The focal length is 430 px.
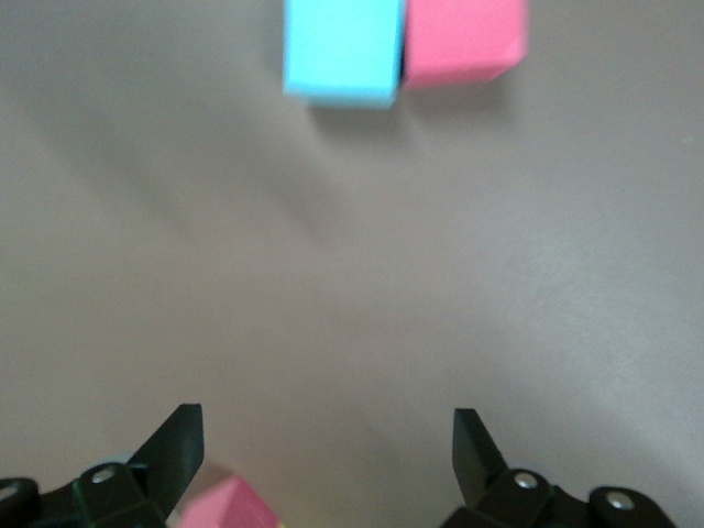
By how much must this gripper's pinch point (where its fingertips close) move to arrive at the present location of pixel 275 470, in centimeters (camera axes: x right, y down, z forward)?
(-6.0, 11.5, 20.8)

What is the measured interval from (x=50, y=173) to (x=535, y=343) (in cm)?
38.9

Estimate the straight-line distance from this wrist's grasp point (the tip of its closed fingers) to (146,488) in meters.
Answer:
0.069

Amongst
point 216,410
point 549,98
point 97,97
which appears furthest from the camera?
point 216,410

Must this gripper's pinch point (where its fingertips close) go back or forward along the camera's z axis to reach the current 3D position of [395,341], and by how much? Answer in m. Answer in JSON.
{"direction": "forward", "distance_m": 0.168}

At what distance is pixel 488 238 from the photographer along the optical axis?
0.307 metres

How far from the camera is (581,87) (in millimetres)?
277

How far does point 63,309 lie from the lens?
1.137ft

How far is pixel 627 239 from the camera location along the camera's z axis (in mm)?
300

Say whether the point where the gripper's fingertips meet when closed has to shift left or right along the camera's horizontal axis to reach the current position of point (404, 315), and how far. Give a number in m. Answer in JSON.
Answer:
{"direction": "right", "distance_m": 0.048}

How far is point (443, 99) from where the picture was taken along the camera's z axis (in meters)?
0.285

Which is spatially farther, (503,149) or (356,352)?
(356,352)

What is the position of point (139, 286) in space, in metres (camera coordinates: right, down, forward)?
(-0.172, 0.014, 0.337)

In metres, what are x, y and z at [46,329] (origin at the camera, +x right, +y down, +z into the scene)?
(-0.257, 0.051, 0.352)

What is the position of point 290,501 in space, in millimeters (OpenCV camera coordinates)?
(-58, 208, 380)

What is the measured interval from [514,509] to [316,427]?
28.5cm

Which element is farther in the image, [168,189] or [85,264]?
[85,264]

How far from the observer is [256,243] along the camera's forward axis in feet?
1.052

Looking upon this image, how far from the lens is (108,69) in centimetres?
29.5

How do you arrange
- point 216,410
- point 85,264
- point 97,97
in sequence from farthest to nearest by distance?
point 216,410, point 85,264, point 97,97

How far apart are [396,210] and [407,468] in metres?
0.220

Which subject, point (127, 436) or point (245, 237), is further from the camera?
point (127, 436)

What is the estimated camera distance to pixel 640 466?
347 millimetres

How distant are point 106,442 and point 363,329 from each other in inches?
10.14

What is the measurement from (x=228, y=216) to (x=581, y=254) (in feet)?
0.850

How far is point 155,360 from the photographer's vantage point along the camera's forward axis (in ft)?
1.157

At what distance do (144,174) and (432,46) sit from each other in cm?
22.1
